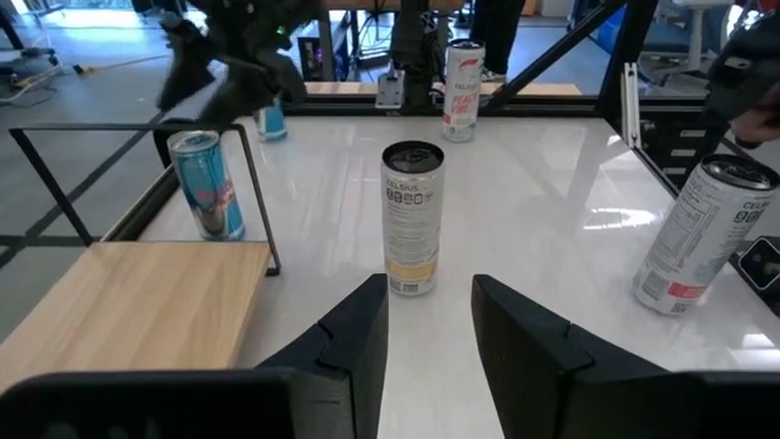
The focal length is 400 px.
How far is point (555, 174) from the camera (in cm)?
61.8
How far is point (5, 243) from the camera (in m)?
1.754
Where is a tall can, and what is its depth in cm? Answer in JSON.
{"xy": [729, 189], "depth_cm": 31.3}
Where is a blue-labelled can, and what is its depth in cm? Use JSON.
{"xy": [269, 134], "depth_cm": 68.3}
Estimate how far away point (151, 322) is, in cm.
34.1
